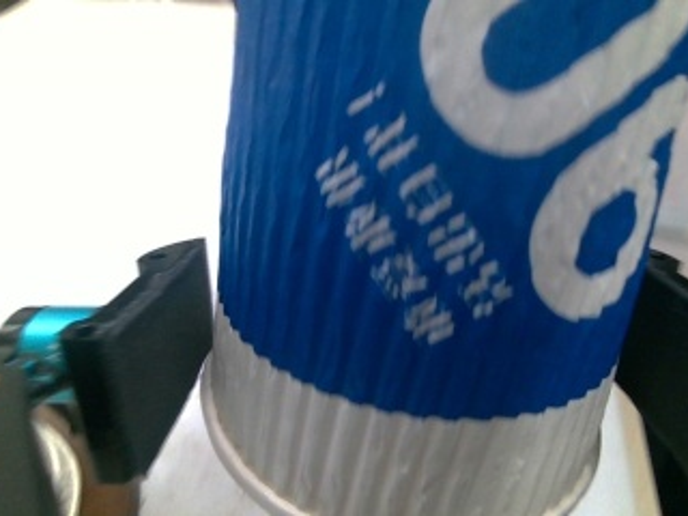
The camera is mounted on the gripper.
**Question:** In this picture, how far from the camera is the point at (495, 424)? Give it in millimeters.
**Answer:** 61

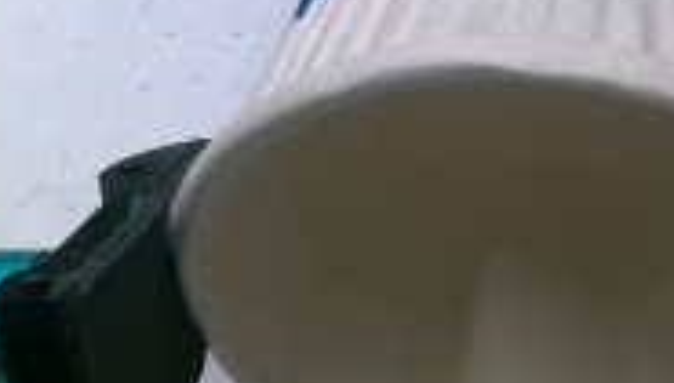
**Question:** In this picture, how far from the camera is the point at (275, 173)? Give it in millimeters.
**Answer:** 75

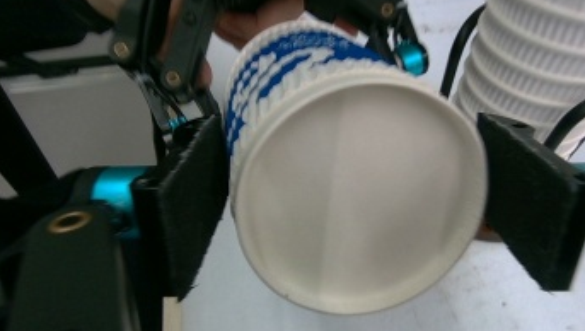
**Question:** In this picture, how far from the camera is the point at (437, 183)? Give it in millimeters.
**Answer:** 81

